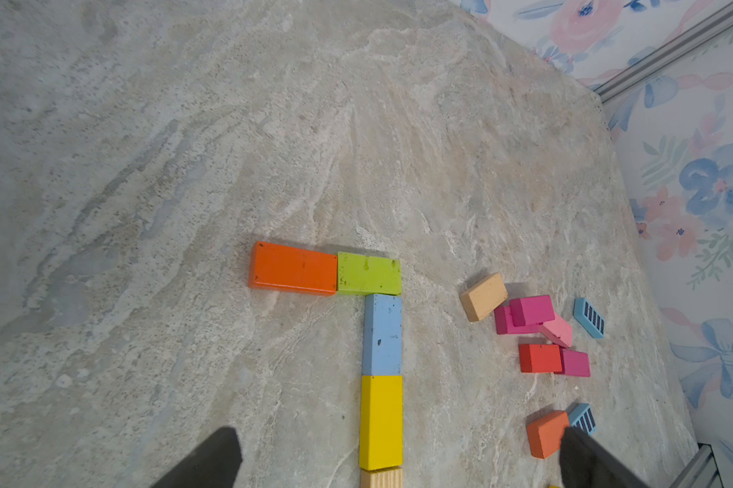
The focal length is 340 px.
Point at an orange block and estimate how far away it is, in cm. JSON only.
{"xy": [289, 270], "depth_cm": 24.1}
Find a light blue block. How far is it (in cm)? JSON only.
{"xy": [383, 307], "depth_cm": 27.9}
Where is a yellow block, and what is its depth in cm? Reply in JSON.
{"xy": [379, 455], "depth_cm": 24.7}
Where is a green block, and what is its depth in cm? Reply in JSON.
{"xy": [366, 274], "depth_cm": 27.7}
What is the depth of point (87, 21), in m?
0.220
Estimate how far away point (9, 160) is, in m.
0.183
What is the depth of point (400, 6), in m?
0.418
